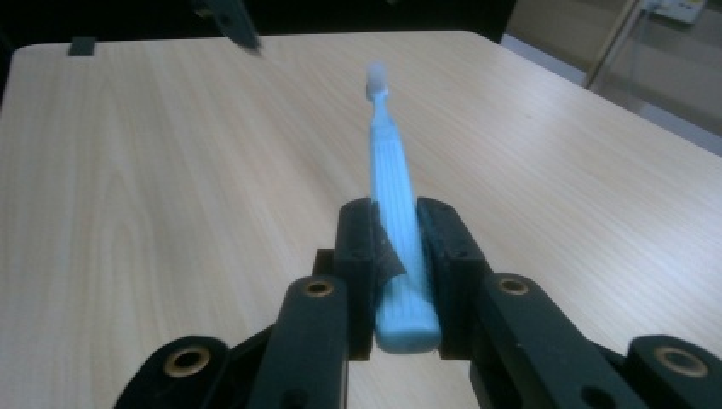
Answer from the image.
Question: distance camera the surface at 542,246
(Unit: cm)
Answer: Approx. 24.1 centimetres

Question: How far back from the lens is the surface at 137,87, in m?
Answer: Approx. 0.320 metres

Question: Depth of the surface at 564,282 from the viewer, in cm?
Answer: Approx. 22.1 centimetres

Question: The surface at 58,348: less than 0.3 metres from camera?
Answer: Yes

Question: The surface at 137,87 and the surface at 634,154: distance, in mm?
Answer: Approx. 467 millimetres

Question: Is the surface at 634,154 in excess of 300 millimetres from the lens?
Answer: Yes

